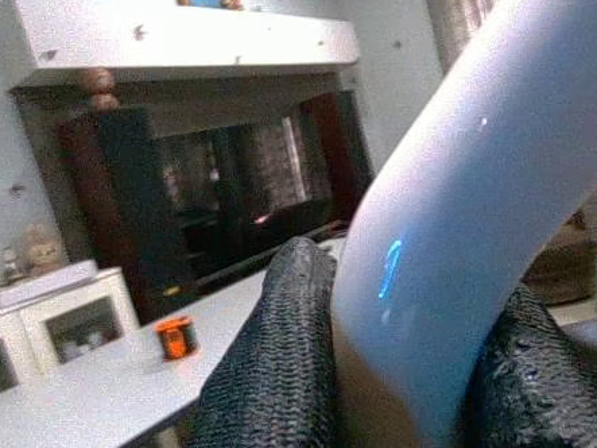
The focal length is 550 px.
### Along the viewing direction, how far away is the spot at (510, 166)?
From where the picture was taken, the spot at (510, 166) is about 6.4cm away.

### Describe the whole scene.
A glossy, pale curved object fills much of the view, between two black textured gripper fingers. Behind it is a room with a white tabletop, a large dark screen flanked by tall dark speaker-like towers, and a white cabinet mounted above.

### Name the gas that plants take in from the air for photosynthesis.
Carbon dioxide

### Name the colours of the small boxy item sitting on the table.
Orange and black

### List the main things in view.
Pale curved object, black gripper fingers, white tabletop, small boxy item, dark screen, tall dark towers, white cabinets, curtain

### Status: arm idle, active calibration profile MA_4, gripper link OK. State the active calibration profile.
The active calibration profile is MA_4.

